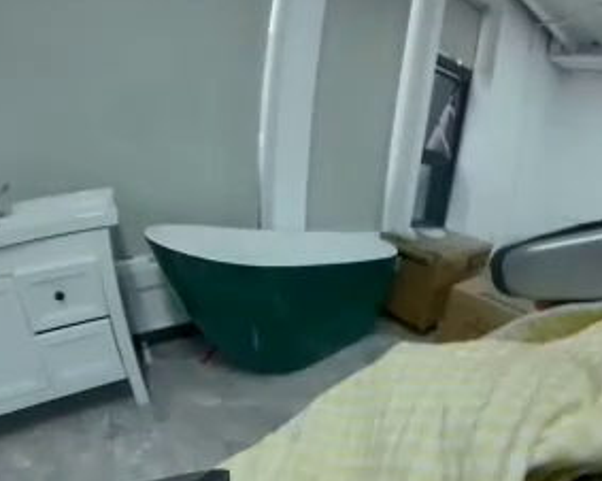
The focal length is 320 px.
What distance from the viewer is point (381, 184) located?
2.496m

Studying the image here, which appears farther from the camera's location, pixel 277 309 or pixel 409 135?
pixel 409 135

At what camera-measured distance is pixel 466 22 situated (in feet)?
8.069

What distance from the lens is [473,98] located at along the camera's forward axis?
2.613 m

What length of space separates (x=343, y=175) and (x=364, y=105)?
522 millimetres

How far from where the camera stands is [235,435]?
3.773ft

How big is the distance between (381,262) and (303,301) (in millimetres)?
453

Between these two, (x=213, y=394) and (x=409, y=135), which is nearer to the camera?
(x=213, y=394)

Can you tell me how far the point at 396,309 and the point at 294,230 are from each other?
0.864 metres

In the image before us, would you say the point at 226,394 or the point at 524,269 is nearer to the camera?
the point at 524,269

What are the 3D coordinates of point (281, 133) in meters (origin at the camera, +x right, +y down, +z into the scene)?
(-0.123, -0.628, 1.944)

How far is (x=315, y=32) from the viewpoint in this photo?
1.881 metres

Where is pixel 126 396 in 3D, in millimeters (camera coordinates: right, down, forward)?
(-834, 664, 1345)

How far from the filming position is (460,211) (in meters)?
2.796

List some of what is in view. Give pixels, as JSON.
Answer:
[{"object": "clothing", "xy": [417, 477]}]

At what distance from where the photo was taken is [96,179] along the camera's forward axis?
1.601m

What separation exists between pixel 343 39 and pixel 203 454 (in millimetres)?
2399

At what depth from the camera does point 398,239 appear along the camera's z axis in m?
2.178
